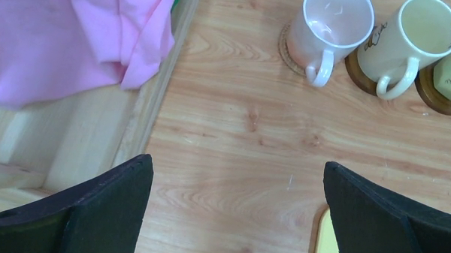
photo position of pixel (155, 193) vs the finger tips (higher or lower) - lower
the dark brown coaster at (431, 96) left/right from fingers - 283 millimeters to the right
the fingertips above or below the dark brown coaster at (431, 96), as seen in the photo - below
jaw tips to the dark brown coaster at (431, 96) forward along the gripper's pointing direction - 239 millimeters
